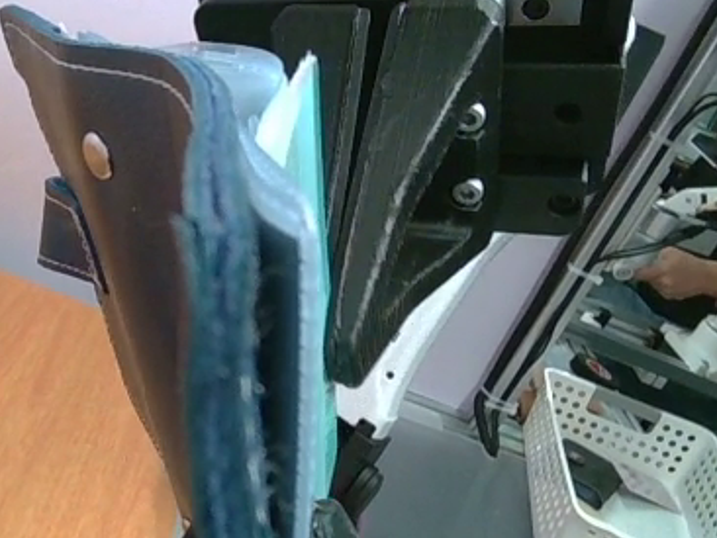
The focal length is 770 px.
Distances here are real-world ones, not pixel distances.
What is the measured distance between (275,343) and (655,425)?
3.197 ft

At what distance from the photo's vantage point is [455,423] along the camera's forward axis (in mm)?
903

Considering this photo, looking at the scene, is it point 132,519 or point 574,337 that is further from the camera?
point 574,337

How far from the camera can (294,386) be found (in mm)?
68

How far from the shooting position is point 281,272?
0.067 metres

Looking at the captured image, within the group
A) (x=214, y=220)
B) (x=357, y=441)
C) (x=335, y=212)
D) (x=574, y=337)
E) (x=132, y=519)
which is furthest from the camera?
(x=574, y=337)

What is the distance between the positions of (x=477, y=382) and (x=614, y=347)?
0.524m

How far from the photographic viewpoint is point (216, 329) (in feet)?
0.212

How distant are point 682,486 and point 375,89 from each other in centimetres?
91.6

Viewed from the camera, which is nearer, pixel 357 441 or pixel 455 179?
pixel 455 179

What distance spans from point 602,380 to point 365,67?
1.127 metres

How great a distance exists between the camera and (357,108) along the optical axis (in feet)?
0.507

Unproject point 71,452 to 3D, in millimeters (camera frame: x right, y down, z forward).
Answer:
(-230, 148, 591)

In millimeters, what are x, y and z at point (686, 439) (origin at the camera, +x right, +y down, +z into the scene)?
(382, 200, 950)

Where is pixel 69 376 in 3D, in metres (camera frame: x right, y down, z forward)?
(-0.262, 0.098, 0.669)

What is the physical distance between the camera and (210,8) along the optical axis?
0.580 ft

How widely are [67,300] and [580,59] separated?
69.0 cm

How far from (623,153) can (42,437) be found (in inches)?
23.82

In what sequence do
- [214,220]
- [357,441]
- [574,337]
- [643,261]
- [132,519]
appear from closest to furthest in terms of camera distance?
[214,220] → [357,441] → [132,519] → [643,261] → [574,337]

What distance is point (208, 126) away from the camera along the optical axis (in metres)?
0.071

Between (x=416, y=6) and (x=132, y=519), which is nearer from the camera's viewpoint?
(x=416, y=6)

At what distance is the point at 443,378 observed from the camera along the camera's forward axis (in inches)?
35.67

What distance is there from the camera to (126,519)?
0.561 meters
